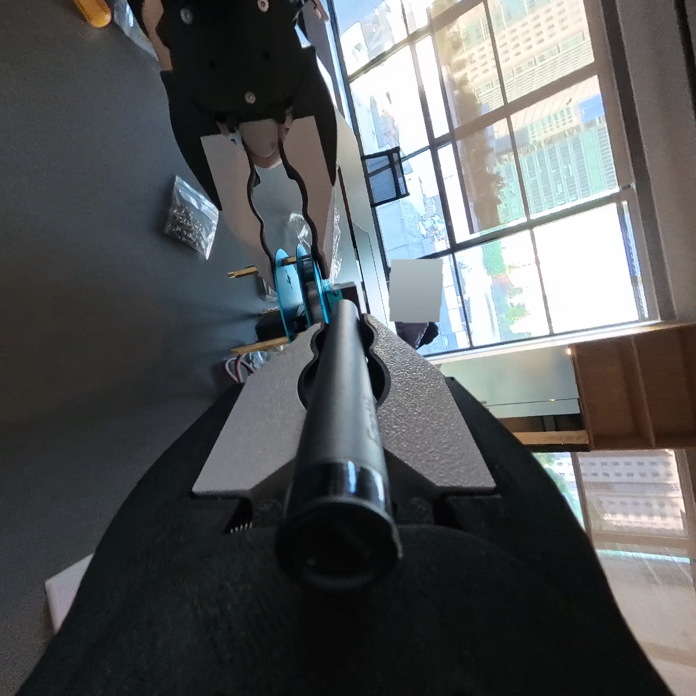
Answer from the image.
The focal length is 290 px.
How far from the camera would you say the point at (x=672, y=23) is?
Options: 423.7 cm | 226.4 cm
226.4 cm
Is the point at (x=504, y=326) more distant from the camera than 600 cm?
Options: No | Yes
No
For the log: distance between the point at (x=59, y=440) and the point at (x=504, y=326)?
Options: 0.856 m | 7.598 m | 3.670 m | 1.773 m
3.670 m
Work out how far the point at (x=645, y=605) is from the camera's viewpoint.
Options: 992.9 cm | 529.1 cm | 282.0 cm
282.0 cm
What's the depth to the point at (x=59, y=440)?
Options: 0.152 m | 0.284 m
0.152 m
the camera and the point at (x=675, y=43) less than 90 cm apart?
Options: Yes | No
No
